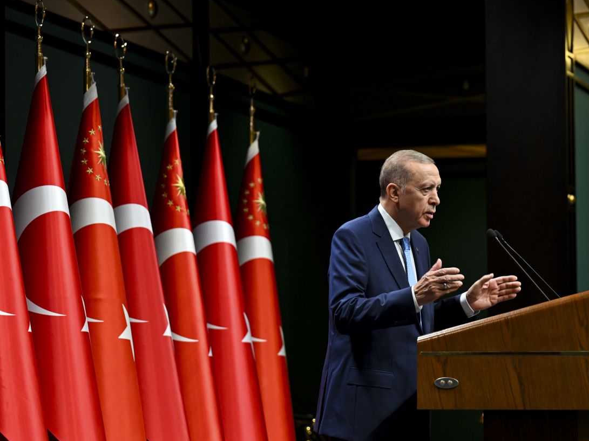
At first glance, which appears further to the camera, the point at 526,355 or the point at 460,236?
the point at 460,236

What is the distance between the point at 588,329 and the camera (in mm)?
4361

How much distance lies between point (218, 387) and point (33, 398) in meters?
2.16

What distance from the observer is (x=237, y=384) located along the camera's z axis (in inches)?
303

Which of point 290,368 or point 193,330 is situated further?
point 290,368

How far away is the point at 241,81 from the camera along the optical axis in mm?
9313

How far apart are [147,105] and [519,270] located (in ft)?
7.05

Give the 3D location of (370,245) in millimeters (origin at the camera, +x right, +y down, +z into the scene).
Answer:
(222, 74, 5378)

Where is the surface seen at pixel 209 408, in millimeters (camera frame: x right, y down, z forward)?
(-339, 747, 7260)

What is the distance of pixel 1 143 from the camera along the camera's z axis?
6.52 meters

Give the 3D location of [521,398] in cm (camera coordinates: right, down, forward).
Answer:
(55, 43, 442)

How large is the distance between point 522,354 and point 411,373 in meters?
0.81

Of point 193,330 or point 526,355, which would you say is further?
point 193,330

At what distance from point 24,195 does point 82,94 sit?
144 cm

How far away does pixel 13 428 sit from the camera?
5.56 m

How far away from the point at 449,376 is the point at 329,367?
3.17 feet

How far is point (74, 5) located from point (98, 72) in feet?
1.21

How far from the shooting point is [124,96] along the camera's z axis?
7202mm

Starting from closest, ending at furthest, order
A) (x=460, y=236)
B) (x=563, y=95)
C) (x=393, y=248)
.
(x=393, y=248) → (x=563, y=95) → (x=460, y=236)

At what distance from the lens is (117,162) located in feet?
23.4

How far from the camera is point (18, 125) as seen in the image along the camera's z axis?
694 cm

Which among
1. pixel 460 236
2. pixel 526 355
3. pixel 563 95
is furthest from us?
pixel 460 236

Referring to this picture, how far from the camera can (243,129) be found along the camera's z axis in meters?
9.39
